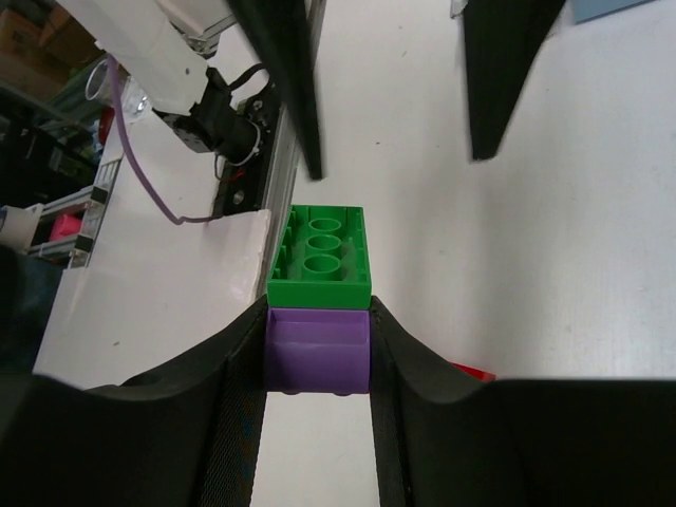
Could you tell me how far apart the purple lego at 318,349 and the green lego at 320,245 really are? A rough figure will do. The vector from the purple lego at 318,349 to the green lego at 320,245 has a length of 5 cm.
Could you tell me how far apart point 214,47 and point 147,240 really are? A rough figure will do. The vector from point 214,47 to point 147,240 has a length of 39 cm.
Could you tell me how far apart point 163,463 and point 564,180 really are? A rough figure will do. The vector from point 163,463 to point 564,180 has a length of 36 cm.
